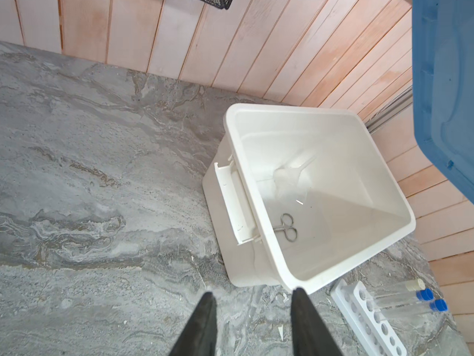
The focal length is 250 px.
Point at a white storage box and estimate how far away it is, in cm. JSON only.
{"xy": [299, 161], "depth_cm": 60.1}
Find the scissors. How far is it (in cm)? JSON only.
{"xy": [286, 219], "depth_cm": 51.7}
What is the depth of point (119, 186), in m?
0.385
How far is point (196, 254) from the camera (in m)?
0.396
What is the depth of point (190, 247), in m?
0.396
